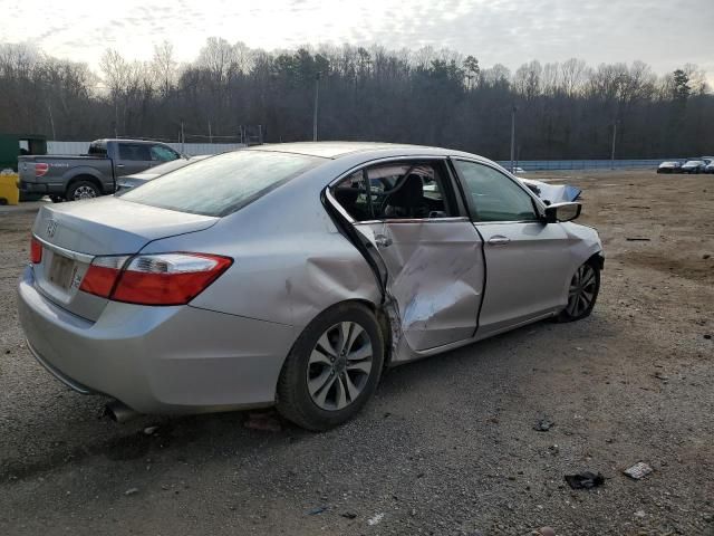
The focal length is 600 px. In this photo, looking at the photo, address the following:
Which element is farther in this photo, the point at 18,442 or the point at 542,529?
the point at 18,442

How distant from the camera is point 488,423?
3543 mm

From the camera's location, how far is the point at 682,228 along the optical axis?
43.7ft

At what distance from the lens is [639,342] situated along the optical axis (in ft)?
16.6

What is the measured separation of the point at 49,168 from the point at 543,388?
47.0 feet

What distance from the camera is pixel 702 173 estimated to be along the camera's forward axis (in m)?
61.7

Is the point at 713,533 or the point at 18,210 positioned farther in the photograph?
the point at 18,210

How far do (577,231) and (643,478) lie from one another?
8.93 feet

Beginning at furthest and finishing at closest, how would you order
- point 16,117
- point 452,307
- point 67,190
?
point 16,117, point 67,190, point 452,307

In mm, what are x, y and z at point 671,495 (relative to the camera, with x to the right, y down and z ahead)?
(1489, 1077, 2867)

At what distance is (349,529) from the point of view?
2.57 m

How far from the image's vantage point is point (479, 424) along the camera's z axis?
353cm

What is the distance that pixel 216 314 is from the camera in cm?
276

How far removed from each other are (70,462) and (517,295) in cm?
314

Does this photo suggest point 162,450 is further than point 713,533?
Yes

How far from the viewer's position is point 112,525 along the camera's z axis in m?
2.55

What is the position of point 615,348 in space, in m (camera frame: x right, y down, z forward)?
(2.08, 0.65, 4.88)

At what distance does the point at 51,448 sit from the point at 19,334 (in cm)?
209

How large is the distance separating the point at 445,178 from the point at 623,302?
3.26 m

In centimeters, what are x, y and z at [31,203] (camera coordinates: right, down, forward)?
(-974, -192, 1811)

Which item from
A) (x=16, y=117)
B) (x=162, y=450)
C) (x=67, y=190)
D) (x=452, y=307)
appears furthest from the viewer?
(x=16, y=117)

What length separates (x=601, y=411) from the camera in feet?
12.2

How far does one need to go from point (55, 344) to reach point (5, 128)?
81.5 metres
